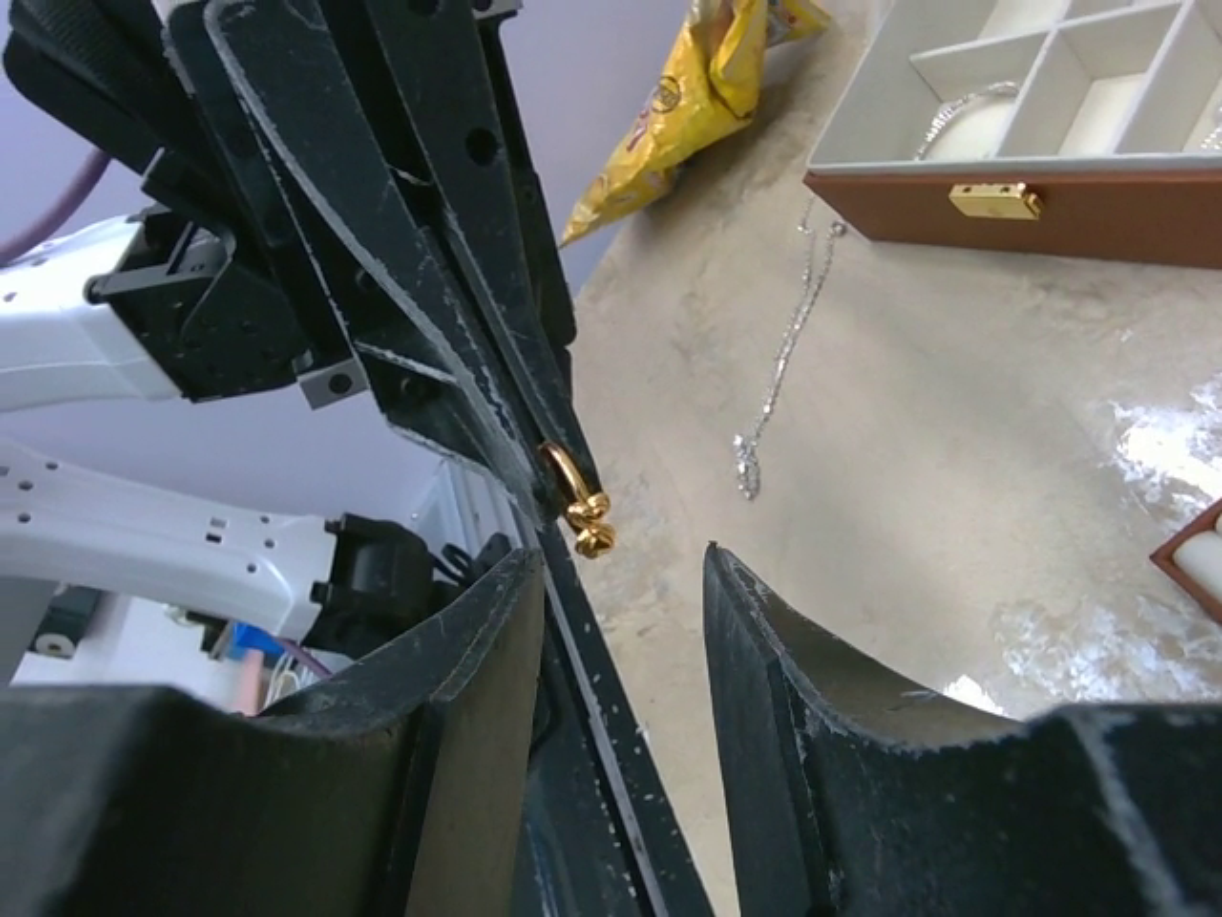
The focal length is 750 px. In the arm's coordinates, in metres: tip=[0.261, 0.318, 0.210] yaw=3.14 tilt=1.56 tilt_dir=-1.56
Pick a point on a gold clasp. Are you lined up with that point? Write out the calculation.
Gold clasp: pixel (587, 507)
Spot straight below the gripper: (619, 560)
Offset right in the image ≈ 0.008 m, after correcting for the viewing angle (in raw pixels, the point is left of the landing spot)
Offset up in the image ≈ 0.002 m
Image right, in the arm's axes = (cos(yaw), sin(yaw)) = (cos(3.14), sin(3.14)) = (-1.000, 0.002)
Image up, in the arm's axes = (-sin(yaw), cos(yaw)) = (-0.002, -1.000)
Move = offset right · image right + offset up · image up = 0.008 · (-1.000, 0.002) + 0.002 · (-0.002, -1.000) = (-0.008, -0.002) m
Target = tip + move = (0.261, 0.318) + (-0.008, -0.002) = (0.253, 0.316) m
Distance to move = √((-0.008)² + (-0.002)²) = 0.008 m
Lined up (within 0.02 m)? 0.008 < 0.02, so yes
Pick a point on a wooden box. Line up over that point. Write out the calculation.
Wooden box: pixel (1089, 163)
Spot straight below the gripper: (619, 560)
Offset right in the image ≈ 0.099 m
Offset up in the image ≈ 0.159 m
Image right, in the arm's axes = (cos(yaw), sin(yaw)) = (cos(3.14), sin(3.14)) = (-1.000, 0.002)
Image up, in the arm's axes = (-sin(yaw), cos(yaw)) = (-0.002, -1.000)
Move = offset right · image right + offset up · image up = 0.099 · (-1.000, 0.002) + 0.159 · (-0.002, -1.000) = (-0.099, -0.159) m
Target = tip + move = (0.261, 0.318) + (-0.099, -0.159) = (0.162, 0.159) m
Distance to move = √((-0.099)² + (-0.159)²) = 0.187 m
Already lined up (within 0.02 m)? 0.187 ≥ 0.02, so no
